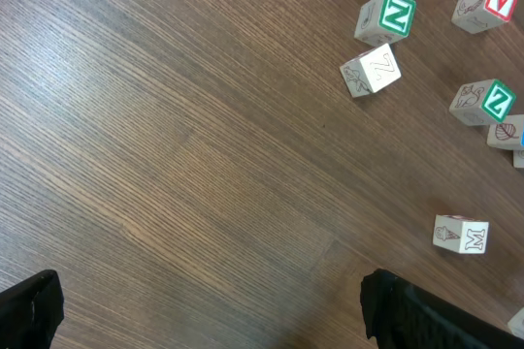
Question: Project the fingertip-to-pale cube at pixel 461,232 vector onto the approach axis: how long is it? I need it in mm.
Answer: 162 mm

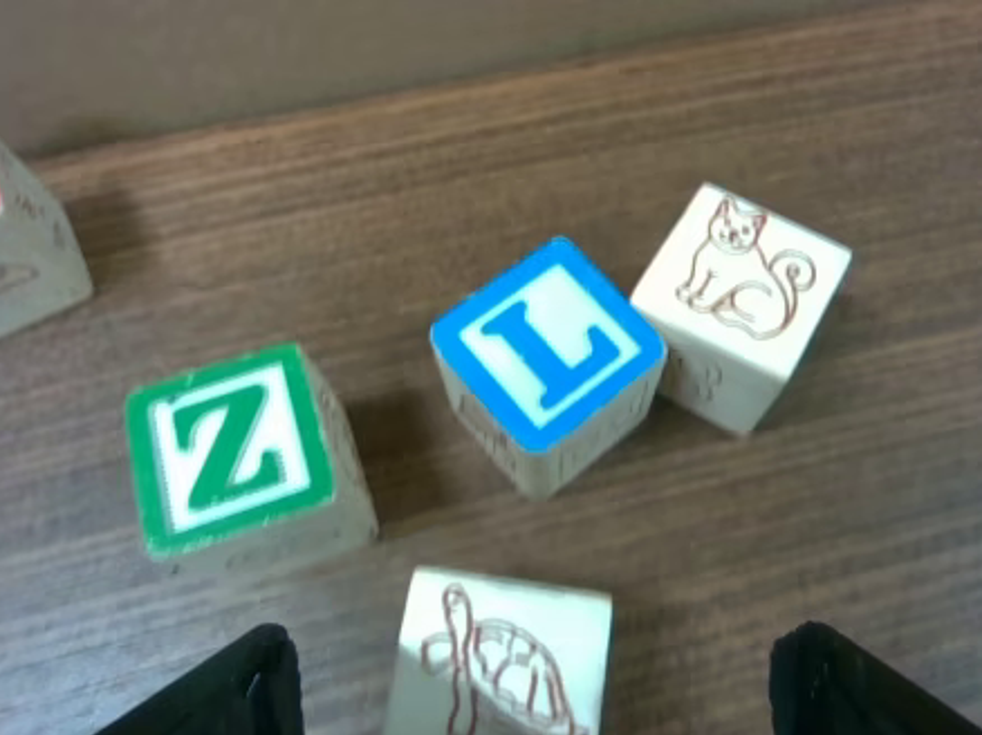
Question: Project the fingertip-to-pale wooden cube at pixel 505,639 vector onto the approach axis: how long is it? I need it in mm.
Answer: 10 mm

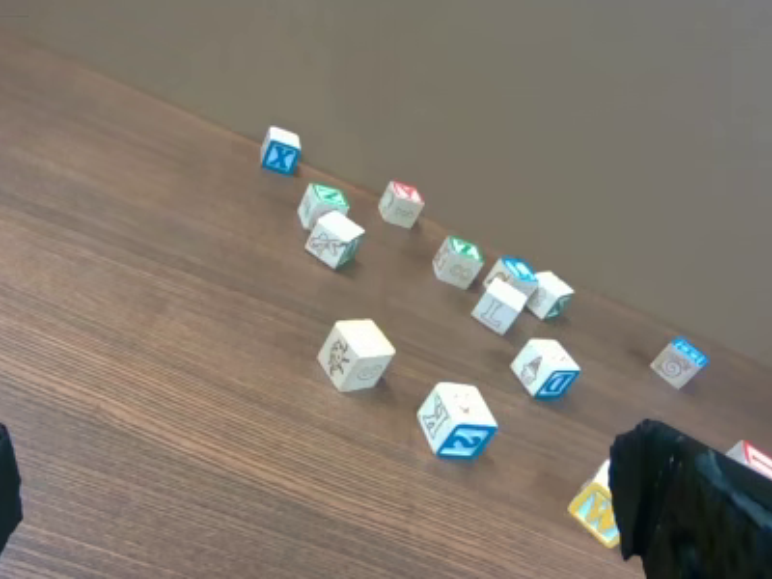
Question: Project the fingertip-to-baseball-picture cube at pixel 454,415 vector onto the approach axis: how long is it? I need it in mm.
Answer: 200 mm

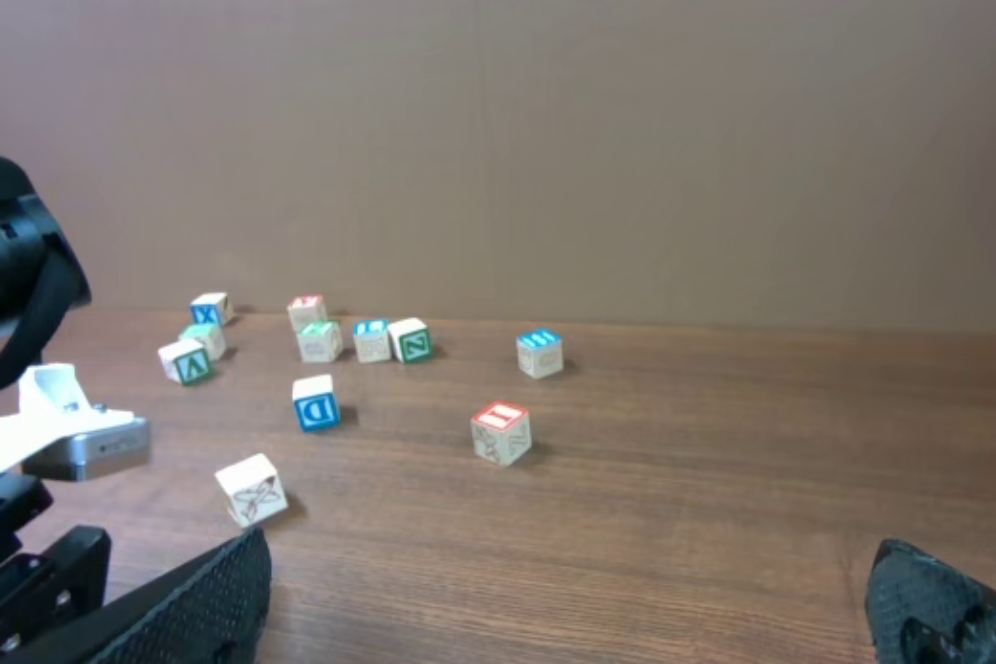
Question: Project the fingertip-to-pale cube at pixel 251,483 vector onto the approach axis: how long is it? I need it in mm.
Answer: 232 mm

